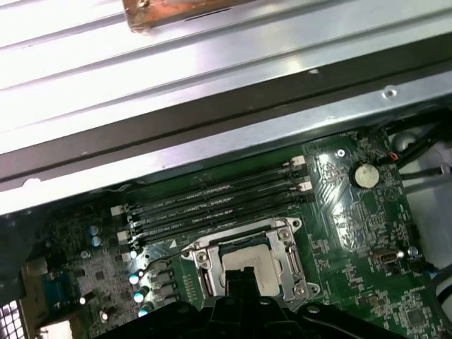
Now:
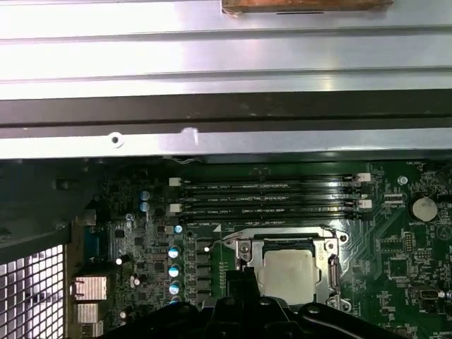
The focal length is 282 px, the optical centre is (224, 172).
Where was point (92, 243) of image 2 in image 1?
[53, 289]
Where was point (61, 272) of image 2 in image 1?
[20, 328]
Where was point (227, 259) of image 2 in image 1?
[189, 271]
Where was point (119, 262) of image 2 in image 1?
[83, 301]
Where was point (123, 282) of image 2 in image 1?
[95, 319]
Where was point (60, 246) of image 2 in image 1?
[13, 302]
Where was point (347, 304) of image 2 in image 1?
[316, 286]
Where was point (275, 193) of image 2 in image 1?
[219, 196]
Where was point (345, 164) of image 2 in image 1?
[281, 151]
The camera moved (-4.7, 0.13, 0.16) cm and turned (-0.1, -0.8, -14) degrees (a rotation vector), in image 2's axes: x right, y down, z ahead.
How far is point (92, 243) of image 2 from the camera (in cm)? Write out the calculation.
Match in image 1: (53, 289)
Lens distortion: small
Without the rotation = (53, 289) rotated by (0.1, 0.8, 14) degrees = (36, 243)
Parallax in x = 36 − 92 = -56 px
Pixels from centre = 36 − 224 = -188 px
Depth = (focal length × move right − pixels from centre × move ahead) / parallax = (282 × (-4.7) − (-188) × 0.16) / (-56) = (-1325.4 − (-30.08)) / (-56) = -1295.32 / (-56) = 23.1 cm
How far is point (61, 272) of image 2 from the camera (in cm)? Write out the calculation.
Match in image 1: (20, 328)
Lens distortion: small
Without the rotation = (20, 328) rotated by (0.1, 0.8, 14) degrees = (-5, 273)
Parallax in x = -5 − 61 = -66 px
Pixels from centre = -5 − 224 = -229 px
Depth = (focal length × move right − pixels from centre × move ahead) / parallax = (282 × (-4.7) − (-229) × 0.16) / (-66) = (-1325.4 − (-36.64)) / (-66) = -1288.76 / (-66) = 19.5 cm
